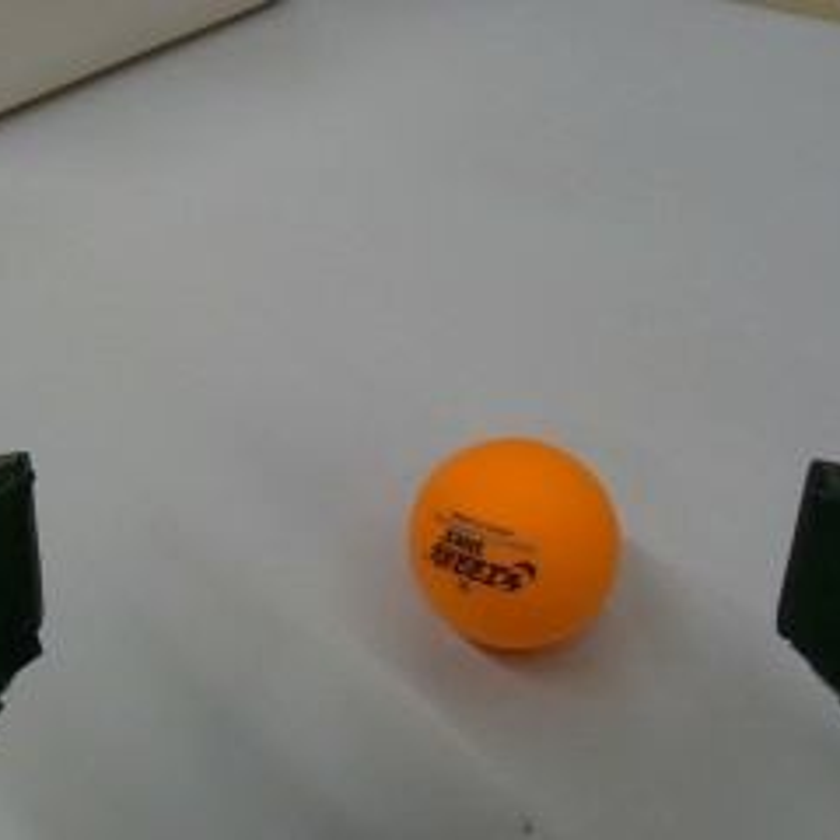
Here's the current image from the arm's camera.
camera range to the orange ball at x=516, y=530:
13 centimeters
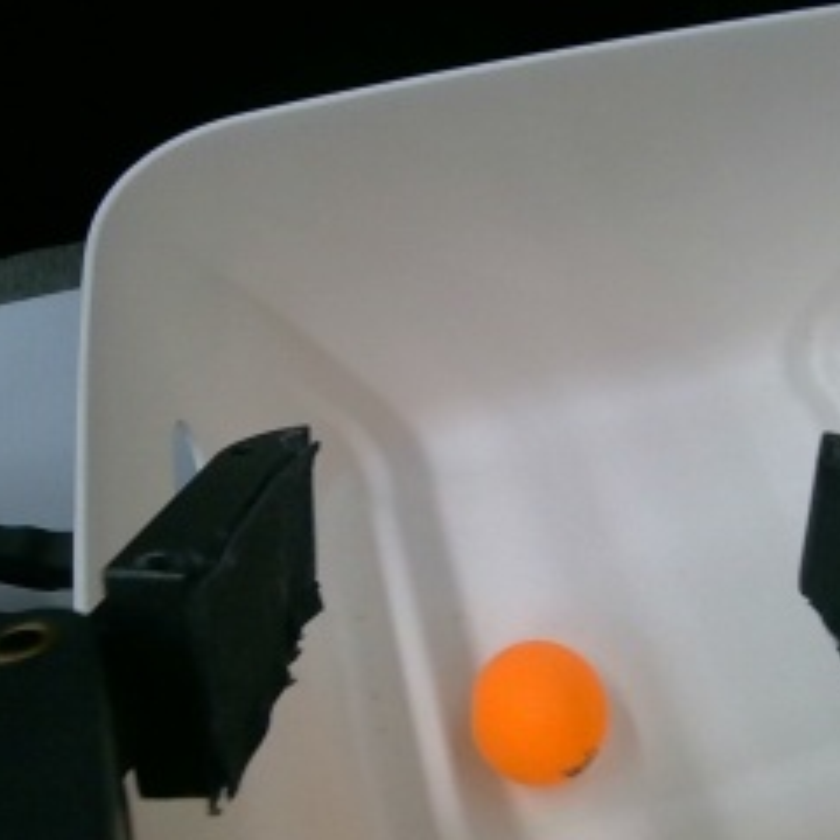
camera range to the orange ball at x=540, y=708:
22 centimeters
